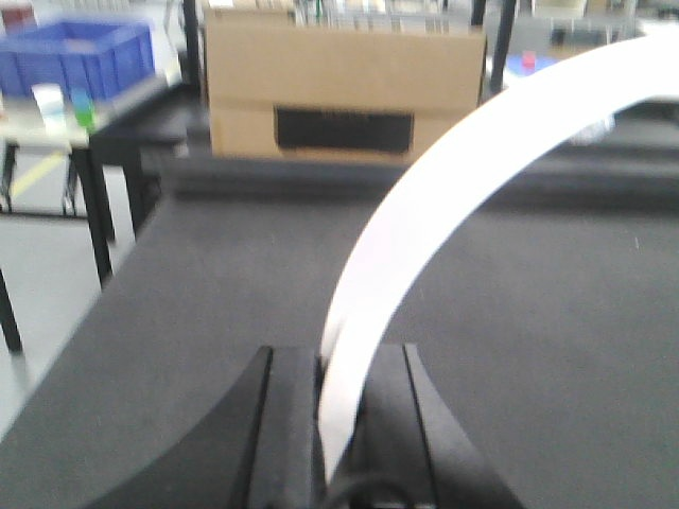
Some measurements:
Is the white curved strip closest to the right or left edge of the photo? right
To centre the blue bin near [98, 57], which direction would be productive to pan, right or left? left
